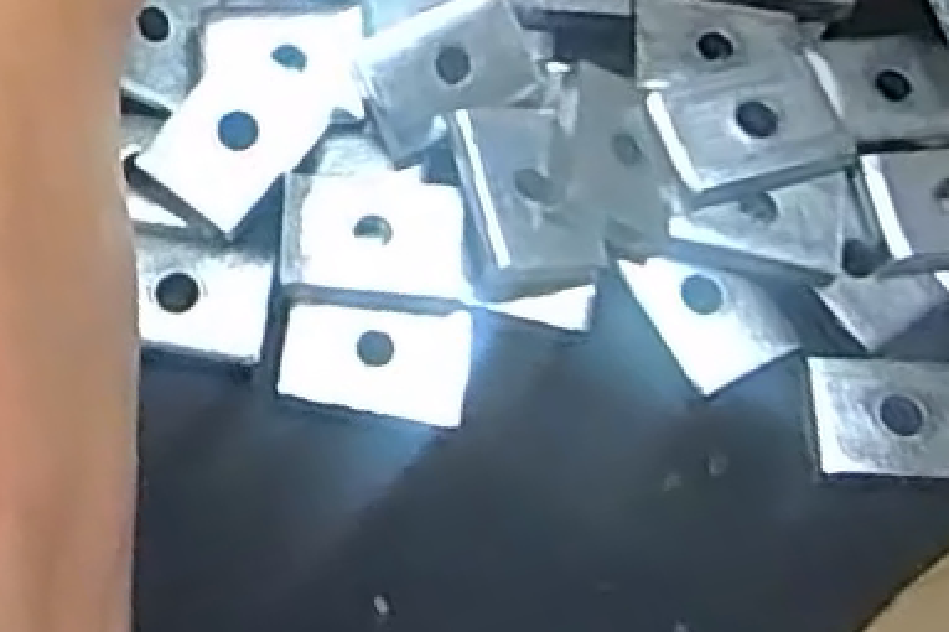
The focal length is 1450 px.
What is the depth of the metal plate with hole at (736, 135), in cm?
23.2
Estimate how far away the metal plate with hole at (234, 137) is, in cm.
22.6
